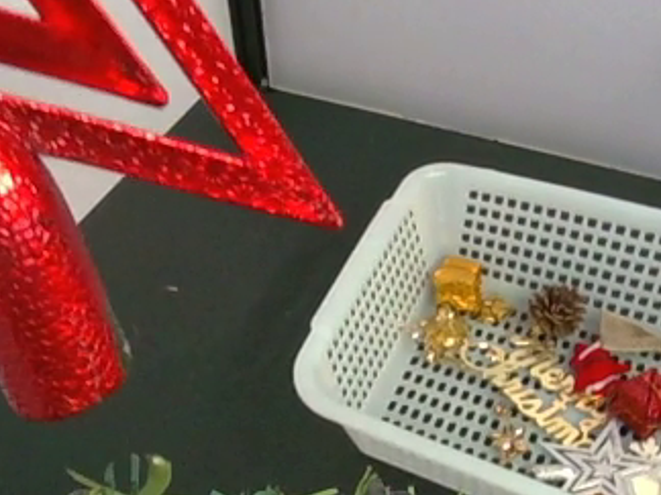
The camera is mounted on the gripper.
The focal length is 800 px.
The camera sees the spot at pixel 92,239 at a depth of 78.8 cm.
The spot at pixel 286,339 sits 69.2 cm from the camera.
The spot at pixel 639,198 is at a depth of 82.5 cm.
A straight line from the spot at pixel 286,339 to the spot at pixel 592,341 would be 24.8 cm long.
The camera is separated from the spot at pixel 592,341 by 67.0 cm.
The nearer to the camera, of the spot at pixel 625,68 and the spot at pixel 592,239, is the spot at pixel 592,239.
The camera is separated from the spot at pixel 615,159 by 89.5 cm.
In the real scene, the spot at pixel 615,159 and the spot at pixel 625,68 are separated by 11.1 cm, point to point.
